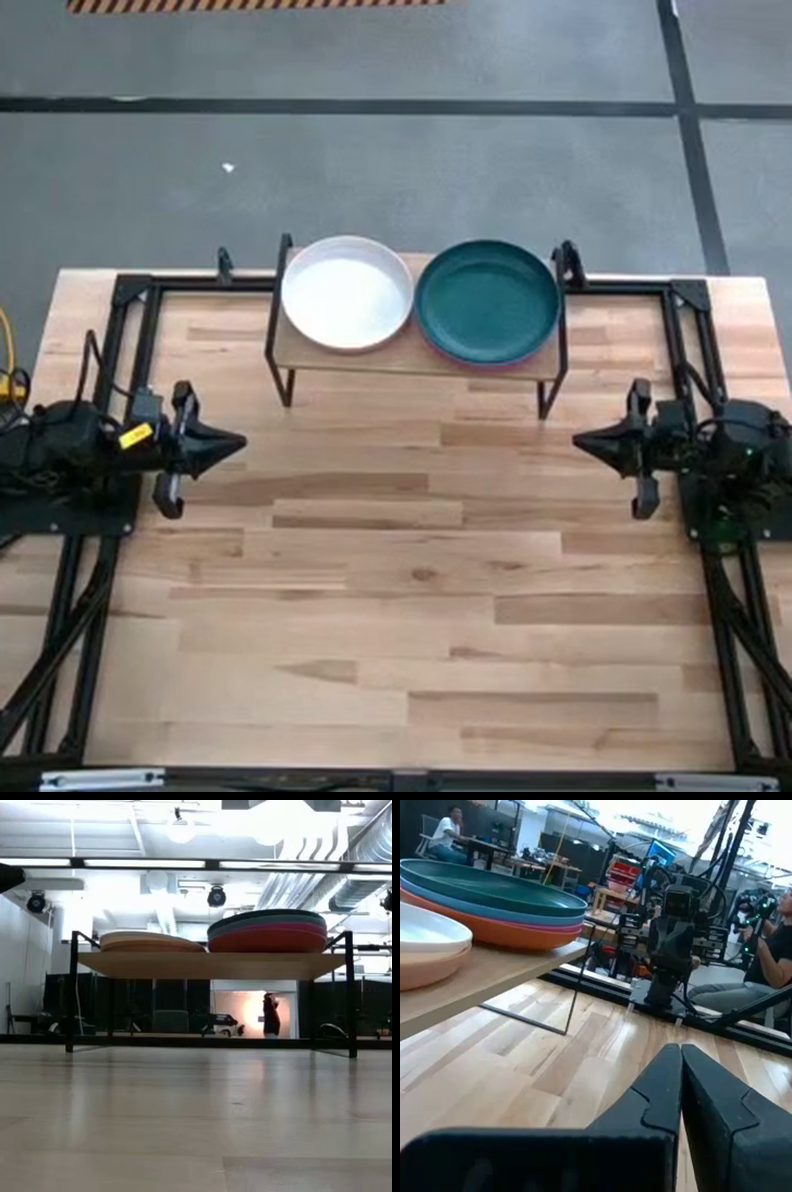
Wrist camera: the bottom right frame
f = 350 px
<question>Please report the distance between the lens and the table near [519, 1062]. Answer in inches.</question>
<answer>18.8 in.</answer>
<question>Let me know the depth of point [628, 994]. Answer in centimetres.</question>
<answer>81.9 cm.</answer>
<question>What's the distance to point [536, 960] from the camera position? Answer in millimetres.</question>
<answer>384 mm.</answer>
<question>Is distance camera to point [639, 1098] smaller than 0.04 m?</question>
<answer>Nope.</answer>
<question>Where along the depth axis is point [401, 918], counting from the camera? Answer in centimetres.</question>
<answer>33.9 cm.</answer>
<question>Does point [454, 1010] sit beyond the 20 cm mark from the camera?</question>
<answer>Yep.</answer>
